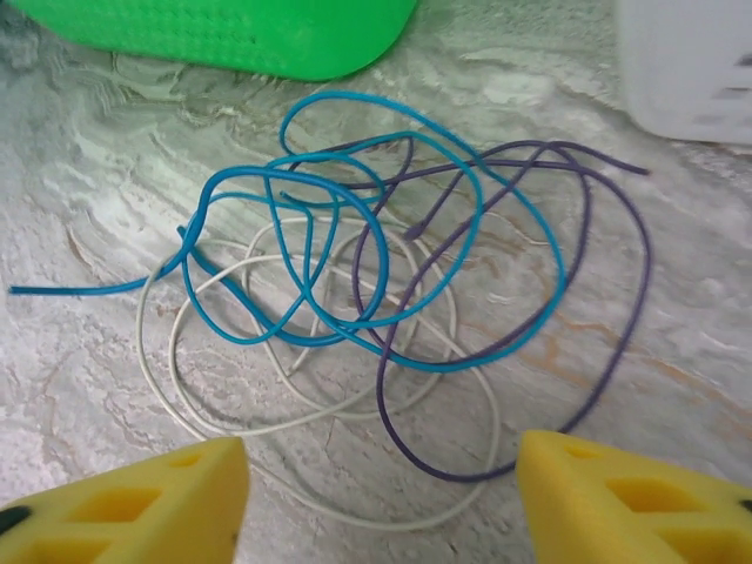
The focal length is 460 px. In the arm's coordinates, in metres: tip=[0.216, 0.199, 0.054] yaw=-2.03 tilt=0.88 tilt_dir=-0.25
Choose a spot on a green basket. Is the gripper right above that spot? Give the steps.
Green basket: at (307, 40)
Going straight down, the gripper lands at: (417, 463)
Gap right in the picture ≈ -0.025 m
Gap up in the picture ≈ 0.135 m
Picture right, in the arm's axes = (cos(yaw), sin(yaw)) = (cos(-2.03), sin(-2.03)) = (-0.443, -0.896)
Picture up, in the arm's axes = (-sin(yaw), cos(yaw)) = (0.896, -0.443)
Move = gap right * picture right + gap up * picture up = -0.025 * (-0.443, -0.896) + 0.135 * (0.896, -0.443) = (0.132, -0.037) m
Goal = tip + move = (0.216, 0.199) + (0.132, -0.037) = (0.348, 0.162) m
Distance to move = sqrt(0.132^2 + (-0.037)^2) = 0.137 m
Lined up (within 0.02 m)? 0.137 >= 0.02, so no
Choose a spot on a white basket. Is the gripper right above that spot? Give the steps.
White basket: at (685, 49)
Going straight down, the gripper lands at: (417, 463)
Gap right in the picture ≈ 0.075 m
Gap up in the picture ≈ 0.085 m
Picture right, in the arm's axes = (cos(yaw), sin(yaw)) = (cos(-2.03), sin(-2.03)) = (-0.443, -0.896)
Picture up, in the arm's axes = (-sin(yaw), cos(yaw)) = (0.896, -0.443)
Move = gap right * picture right + gap up * picture up = 0.075 * (-0.443, -0.896) + 0.085 * (0.896, -0.443) = (0.043, -0.105) m
Goal = tip + move = (0.216, 0.199) + (0.043, -0.105) = (0.259, 0.094) m
Distance to move = sqrt(0.043^2 + (-0.105)^2) = 0.113 m
Lined up (within 0.02 m)? 0.113 >= 0.02, so no
